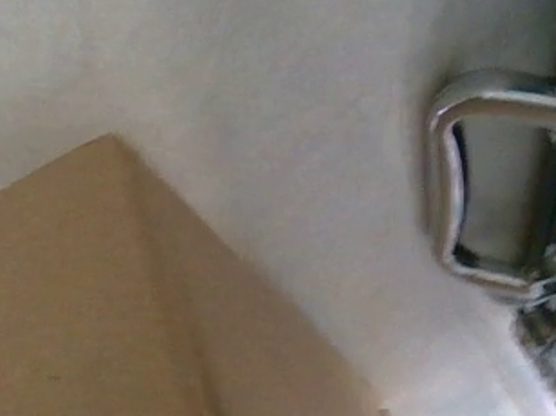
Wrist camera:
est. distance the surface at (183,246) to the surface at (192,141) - 1 inch
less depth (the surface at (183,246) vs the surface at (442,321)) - The surface at (183,246)
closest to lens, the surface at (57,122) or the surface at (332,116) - The surface at (57,122)
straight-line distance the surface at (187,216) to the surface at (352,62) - 2 inches
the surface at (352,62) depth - 7 inches
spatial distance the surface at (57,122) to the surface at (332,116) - 3 inches
